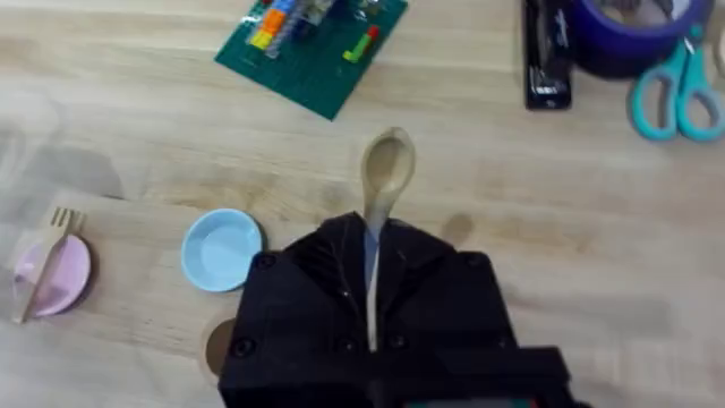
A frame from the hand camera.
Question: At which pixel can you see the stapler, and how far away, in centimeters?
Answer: x=547, y=57, 36.8 centimeters

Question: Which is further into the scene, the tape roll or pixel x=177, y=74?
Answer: Pixel x=177, y=74 is more distant.

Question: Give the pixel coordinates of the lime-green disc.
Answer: I can't see the lime-green disc here.

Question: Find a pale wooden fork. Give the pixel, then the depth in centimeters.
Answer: x=47, y=260, 40.5 centimeters

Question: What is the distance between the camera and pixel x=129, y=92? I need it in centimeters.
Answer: It's 46.8 centimeters away.

